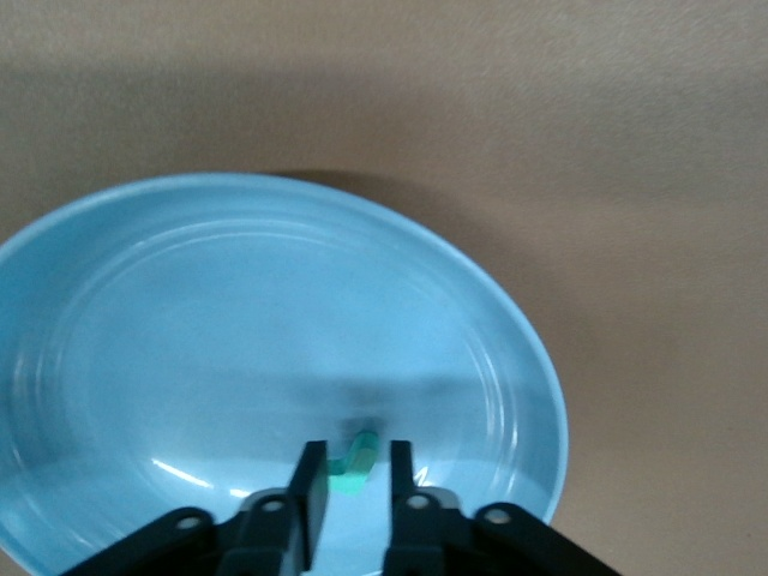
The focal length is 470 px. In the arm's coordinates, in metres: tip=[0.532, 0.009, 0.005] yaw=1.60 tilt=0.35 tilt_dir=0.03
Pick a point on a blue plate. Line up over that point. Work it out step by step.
Blue plate: pixel (201, 324)
Spot straight below the gripper: (358, 466)
Gap right in the picture ~ -0.050 m
Gap up in the picture ~ 0.053 m
Picture right, in the arm's axes = (cos(yaw), sin(yaw)) = (cos(1.60), sin(1.60)) = (-0.029, 1.000)
Picture up, in the arm's axes = (-sin(yaw), cos(yaw)) = (-1.000, -0.029)
Move = gap right * picture right + gap up * picture up = -0.050 * (-0.029, 1.000) + 0.053 * (-1.000, -0.029) = (-0.052, -0.052) m
New position = tip + move = (0.532, 0.009) + (-0.052, -0.052) = (0.480, -0.043) m
Distance to move = sqrt((-0.052)**2 + (-0.052)**2) = 0.074 m
Lined up before moving (within 0.02 m)? 0.074 >= 0.02, so no
